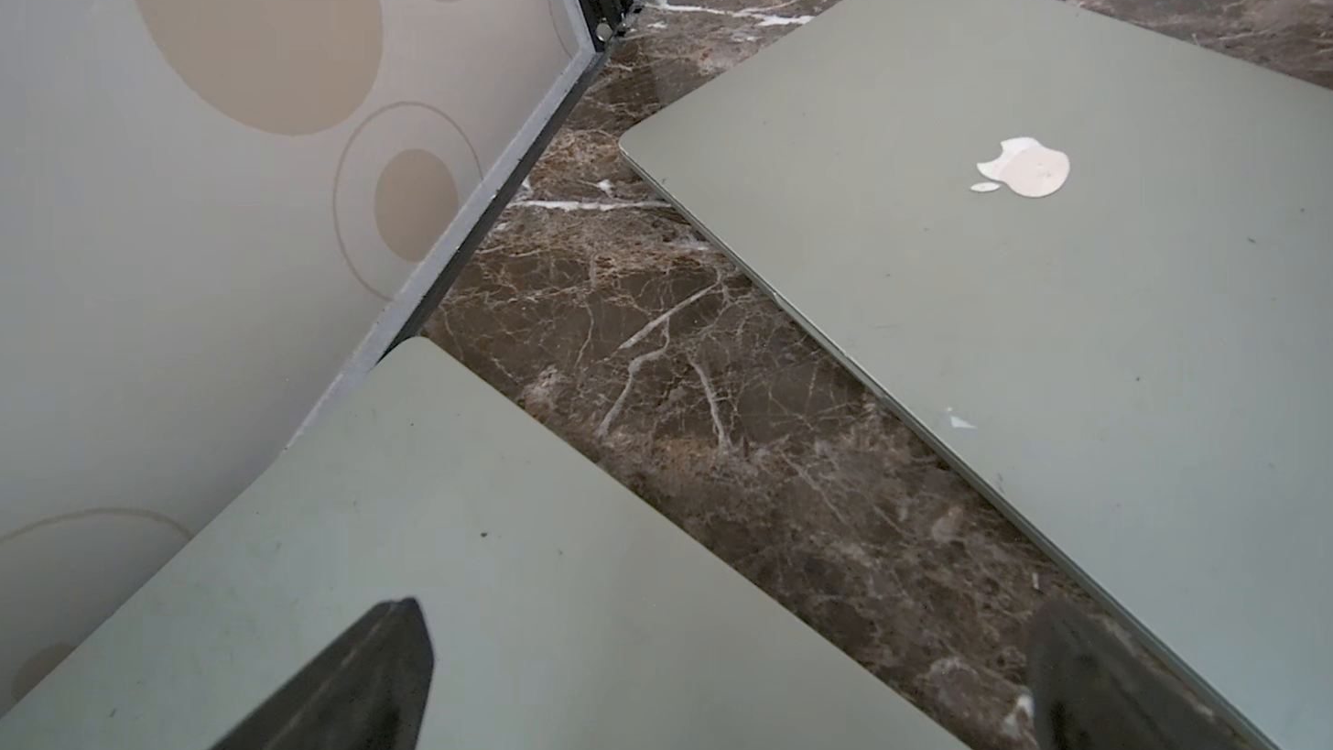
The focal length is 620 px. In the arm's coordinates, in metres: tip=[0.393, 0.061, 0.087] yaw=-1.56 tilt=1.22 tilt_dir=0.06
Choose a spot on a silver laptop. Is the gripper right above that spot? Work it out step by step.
Silver laptop: pixel (1256, 357)
Spot straight below the gripper: (764, 721)
Error right in the image ≈ 0.146 m
Error up in the image ≈ 0.076 m
Image right, in the arm's axes = (cos(yaw), sin(yaw)) = (cos(-1.56), sin(-1.56)) = (0.011, -1.000)
Image up, in the arm's axes = (-sin(yaw), cos(yaw)) = (1.000, 0.011)
Move = error right × image right + error up × image up = 0.146 × (0.011, -1.000) + 0.076 × (1.000, 0.011) = (0.078, -0.145) m
Target = tip + move = (0.393, 0.061) + (0.078, -0.145) = (0.471, -0.084) m
Distance to move = √(0.078² + (-0.145)²) = 0.165 m
Lined up (within 0.02 m)? 0.165 ≥ 0.02, so no
